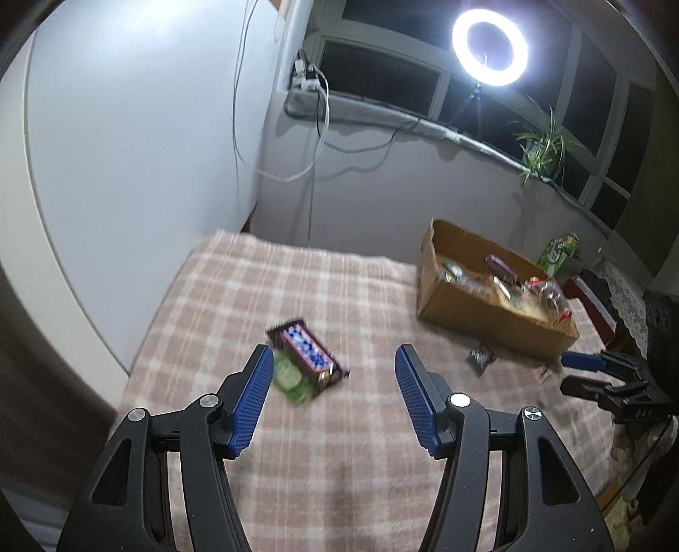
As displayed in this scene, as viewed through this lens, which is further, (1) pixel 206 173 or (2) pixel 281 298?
(1) pixel 206 173

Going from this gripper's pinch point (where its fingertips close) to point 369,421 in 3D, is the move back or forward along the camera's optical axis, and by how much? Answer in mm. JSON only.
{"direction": "forward", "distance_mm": 64}

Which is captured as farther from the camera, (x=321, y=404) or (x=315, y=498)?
(x=321, y=404)

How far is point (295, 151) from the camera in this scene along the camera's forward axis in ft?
2.067

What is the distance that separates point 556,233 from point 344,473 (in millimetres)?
1160

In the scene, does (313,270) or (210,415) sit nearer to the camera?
(210,415)

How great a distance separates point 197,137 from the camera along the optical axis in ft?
0.813

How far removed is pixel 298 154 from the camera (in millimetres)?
637

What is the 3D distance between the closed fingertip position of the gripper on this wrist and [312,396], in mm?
96

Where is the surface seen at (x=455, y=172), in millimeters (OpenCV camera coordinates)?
(353, -322, 662)

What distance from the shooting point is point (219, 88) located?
252 mm

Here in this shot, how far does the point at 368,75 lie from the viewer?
105.6 centimetres

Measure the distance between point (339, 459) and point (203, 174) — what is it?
1.184ft

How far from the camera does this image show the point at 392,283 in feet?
1.096

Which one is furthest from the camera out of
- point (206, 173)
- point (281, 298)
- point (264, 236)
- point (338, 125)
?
point (264, 236)

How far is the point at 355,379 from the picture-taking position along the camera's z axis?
0.738 ft

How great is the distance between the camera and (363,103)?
553mm

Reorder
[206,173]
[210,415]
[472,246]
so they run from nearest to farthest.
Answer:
[210,415] < [206,173] < [472,246]

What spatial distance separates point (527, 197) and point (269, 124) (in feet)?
2.808

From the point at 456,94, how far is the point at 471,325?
1.445 metres

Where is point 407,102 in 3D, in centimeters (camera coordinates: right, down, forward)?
(39.8, -98.9, 115.0)

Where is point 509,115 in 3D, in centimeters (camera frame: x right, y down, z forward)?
(107.2, -102.5, 108.6)

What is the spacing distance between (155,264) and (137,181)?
0.305ft

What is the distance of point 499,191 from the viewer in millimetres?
689

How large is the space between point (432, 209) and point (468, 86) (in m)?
1.016

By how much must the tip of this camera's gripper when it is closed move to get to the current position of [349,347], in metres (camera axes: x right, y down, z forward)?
(0.015, 0.029, 0.120)

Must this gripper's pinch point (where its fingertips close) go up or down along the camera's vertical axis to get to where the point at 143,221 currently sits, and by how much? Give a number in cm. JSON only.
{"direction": "up", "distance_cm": 9.1}
